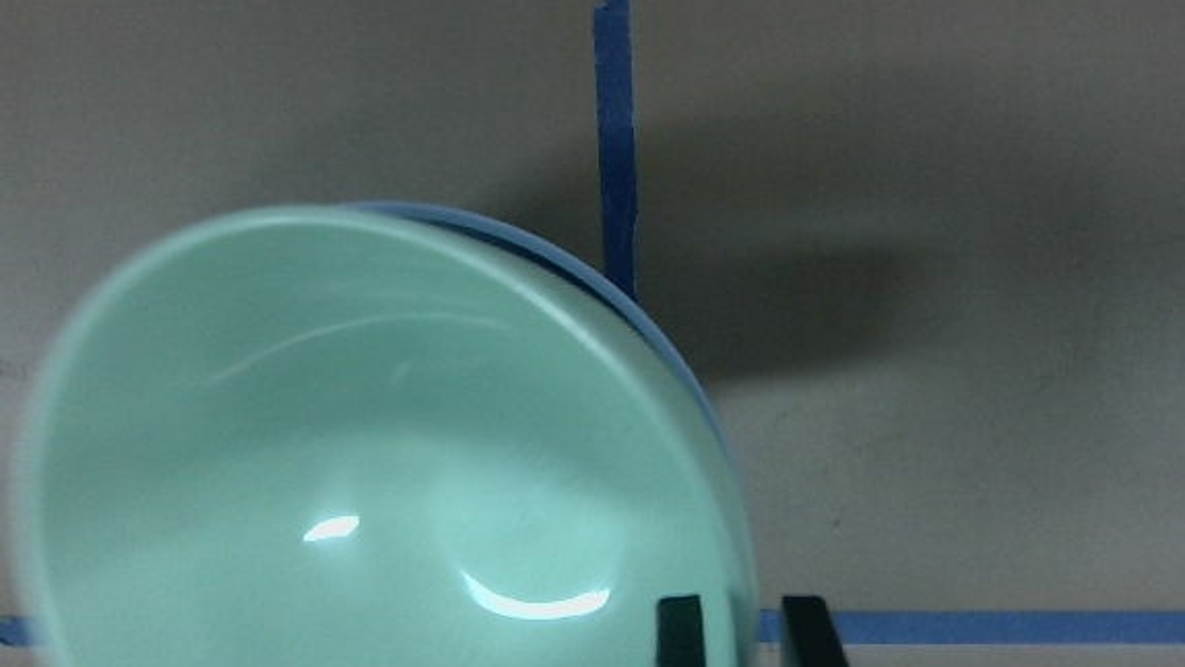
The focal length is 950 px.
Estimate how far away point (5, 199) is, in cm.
27.1
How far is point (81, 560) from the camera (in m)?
0.186
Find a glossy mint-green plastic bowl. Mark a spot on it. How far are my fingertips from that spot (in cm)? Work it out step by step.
Where the fingertips would meet: pixel (740, 656), depth ~ 16.0 cm
Glossy mint-green plastic bowl: pixel (368, 494), depth ~ 23.0 cm
Ahead = object depth - fingertip depth = 23.0 - 16.0 = 7.0 cm
Right of the fingertips ~ -8.4 cm
Down from the fingertips ~ -1.4 cm
Straight-line distance = sqrt(ahead**2 + right**2 + down**2) = sqrt(7.0**2 + (-8.4)**2 + (-1.4)**2) = 11.0 cm
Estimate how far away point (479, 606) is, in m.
0.234
